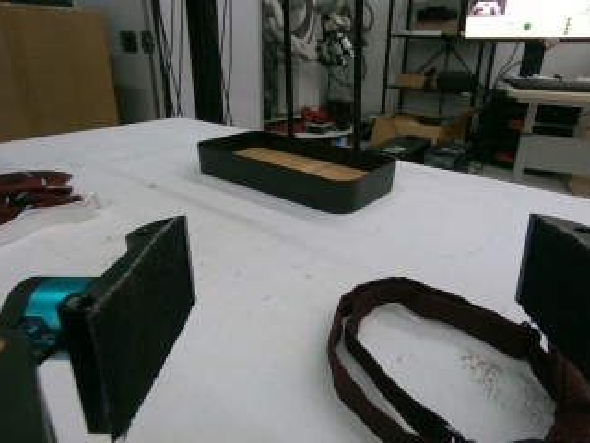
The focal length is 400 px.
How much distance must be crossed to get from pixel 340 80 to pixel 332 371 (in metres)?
3.50

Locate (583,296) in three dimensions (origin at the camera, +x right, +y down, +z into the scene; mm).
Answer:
(60, 16, 80)

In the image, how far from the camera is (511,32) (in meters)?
1.46

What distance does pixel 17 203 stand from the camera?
33.4cm

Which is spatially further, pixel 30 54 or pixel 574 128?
pixel 574 128

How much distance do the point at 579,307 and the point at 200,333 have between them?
164mm

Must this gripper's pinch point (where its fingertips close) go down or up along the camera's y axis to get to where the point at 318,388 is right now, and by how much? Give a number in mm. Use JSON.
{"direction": "down", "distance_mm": 64}

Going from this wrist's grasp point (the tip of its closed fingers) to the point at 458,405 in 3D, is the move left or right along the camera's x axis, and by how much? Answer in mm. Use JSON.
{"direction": "right", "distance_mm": 52}

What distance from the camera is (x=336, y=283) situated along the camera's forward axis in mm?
240

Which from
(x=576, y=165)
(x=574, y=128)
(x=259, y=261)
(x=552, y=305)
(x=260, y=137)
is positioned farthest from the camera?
(x=574, y=128)

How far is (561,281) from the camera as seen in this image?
8.7 centimetres

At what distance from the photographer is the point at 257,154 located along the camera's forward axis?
0.47 m

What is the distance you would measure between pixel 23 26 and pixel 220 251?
6.184ft

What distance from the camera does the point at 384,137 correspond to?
104.21 inches

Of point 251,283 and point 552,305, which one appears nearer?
point 552,305

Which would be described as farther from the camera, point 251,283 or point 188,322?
point 251,283

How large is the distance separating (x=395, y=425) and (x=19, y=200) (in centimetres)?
33.8

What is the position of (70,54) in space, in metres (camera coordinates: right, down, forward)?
(-0.979, -0.732, 1.788)

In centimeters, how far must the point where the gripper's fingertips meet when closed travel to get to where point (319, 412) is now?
8.2

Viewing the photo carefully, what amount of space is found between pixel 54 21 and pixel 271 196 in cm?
184.7

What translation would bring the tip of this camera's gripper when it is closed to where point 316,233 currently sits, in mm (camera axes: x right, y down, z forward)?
(2, 3, 189)

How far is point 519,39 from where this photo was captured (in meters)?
1.46

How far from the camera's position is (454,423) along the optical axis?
15.1 cm

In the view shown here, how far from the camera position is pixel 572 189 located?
2211 millimetres

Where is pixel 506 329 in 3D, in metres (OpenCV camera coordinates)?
(0.099, 0.051, 0.183)

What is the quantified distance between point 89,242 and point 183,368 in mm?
154

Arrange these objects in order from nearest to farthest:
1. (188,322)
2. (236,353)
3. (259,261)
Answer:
(236,353) < (188,322) < (259,261)
